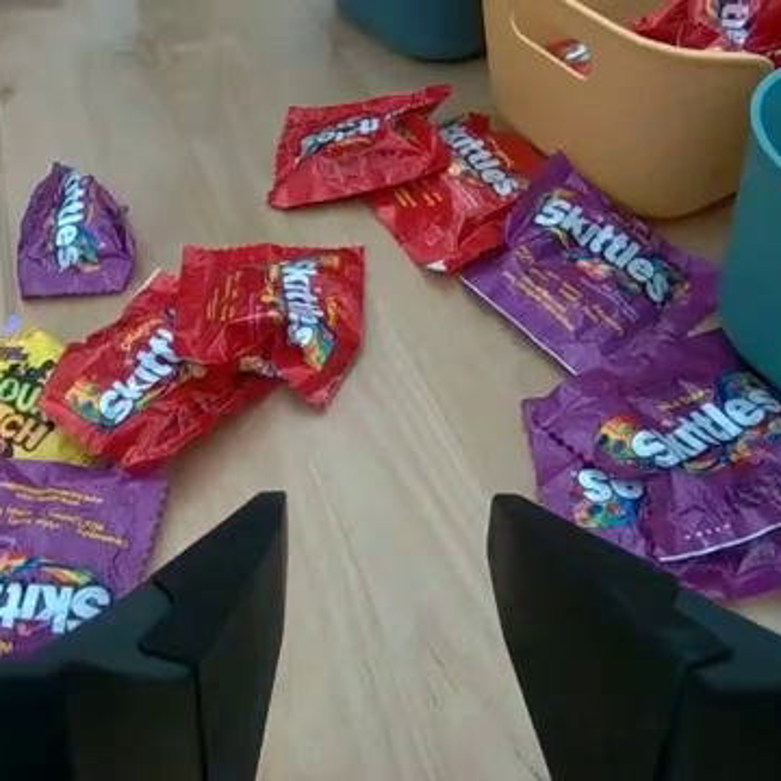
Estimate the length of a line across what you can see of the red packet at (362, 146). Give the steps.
Actual size ≈ 7.3 cm
Edge pixels: (277, 159), (437, 135)
Size in pixels = √((437 - 277)² + (159 - 135)²) = 162 px
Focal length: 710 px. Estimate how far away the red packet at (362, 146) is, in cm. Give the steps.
Depth = focal length × actual size / size in pixels = 710 × 7.3 / 162 = 32.0 cm
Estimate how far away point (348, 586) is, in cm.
20.9
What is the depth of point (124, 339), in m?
0.249
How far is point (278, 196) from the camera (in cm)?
31.1
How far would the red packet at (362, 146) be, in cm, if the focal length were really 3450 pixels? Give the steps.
Depth = focal length × actual size / size in pixels = 3450 × 7.3 / 162 = 155.5 cm
